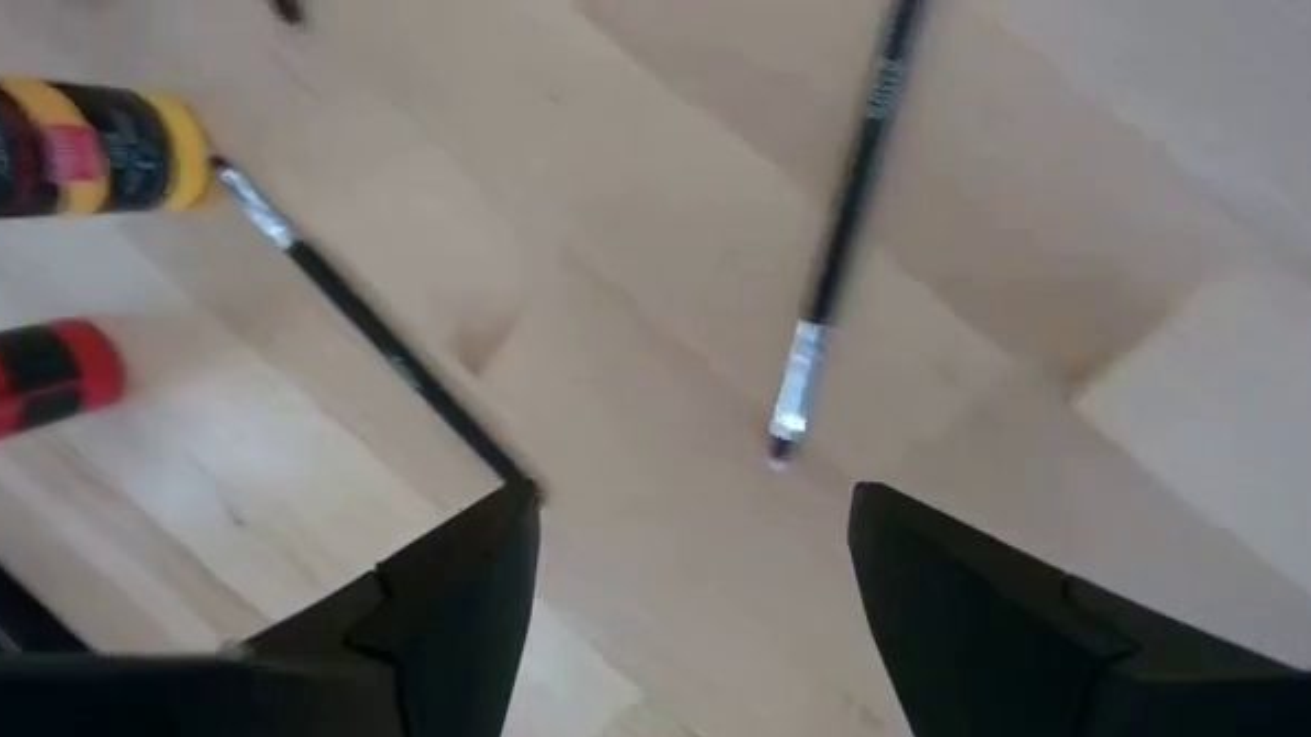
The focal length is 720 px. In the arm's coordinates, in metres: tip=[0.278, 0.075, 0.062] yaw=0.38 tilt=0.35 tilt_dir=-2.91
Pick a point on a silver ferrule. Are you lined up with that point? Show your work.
Silver ferrule: at (806, 353)
Spot straight below the gripper: (782, 378)
Gap right in the picture ≈ 0.005 m
Gap up in the picture ≈ 0.007 m
Picture right, in the arm's axes = (cos(yaw), sin(yaw)) = (cos(0.38), sin(0.38)) = (0.929, 0.371)
Picture up, in the arm's axes = (-sin(yaw), cos(yaw)) = (-0.371, 0.929)
Move = gap right × picture right + gap up × picture up = 0.005 × (0.929, 0.371) + 0.007 × (-0.371, 0.929) = (0.002, 0.008) m
Goal = tip + move = (0.278, 0.075) + (0.002, 0.008) = (0.280, 0.083) m
Length of the move = √(0.002² + 0.008²) = 0.008 m
Lined up (within 0.02 m)? 0.008 < 0.02, so yes
